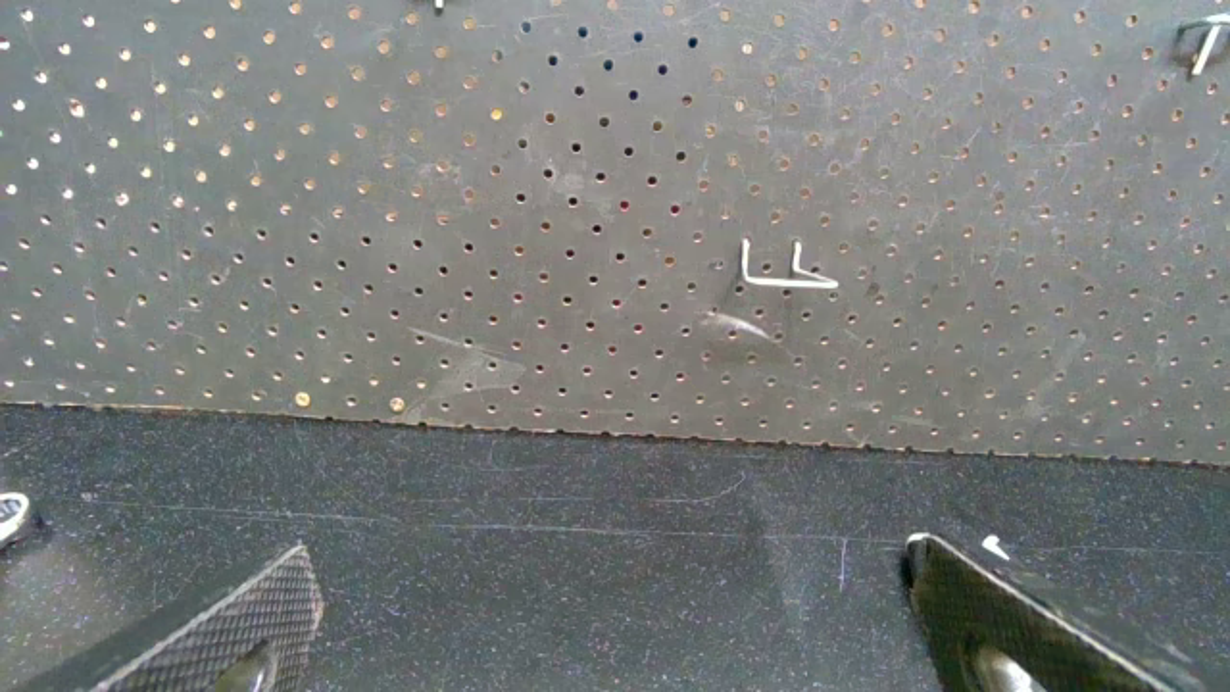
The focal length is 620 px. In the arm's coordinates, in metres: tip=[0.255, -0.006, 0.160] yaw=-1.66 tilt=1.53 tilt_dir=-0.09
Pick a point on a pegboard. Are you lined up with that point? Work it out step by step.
Pegboard: pixel (579, 212)
Going straight down, the gripper lands: below the picture
Offset right in the picture ≈ -0.025 m
Offset up in the picture ≈ 0.240 m
Picture right, in the arm's axes = (cos(yaw), sin(yaw)) = (cos(-1.66), sin(-1.66)) = (-0.089, -0.996)
Picture up, in the arm's axes = (-sin(yaw), cos(yaw)) = (0.996, -0.089)
Move = offset right × picture right + offset up × picture up = -0.025 × (-0.089, -0.996) + 0.240 × (0.996, -0.089) = (0.241, 0.004) m
Goal = tip + move = (0.255, -0.006) + (0.241, 0.004) = (0.496, -0.002) m
Length of the move = √(0.241² + 0.004²) = 0.241 m
Lined up (within 0.02 m)? 0.241 ≥ 0.02, so no
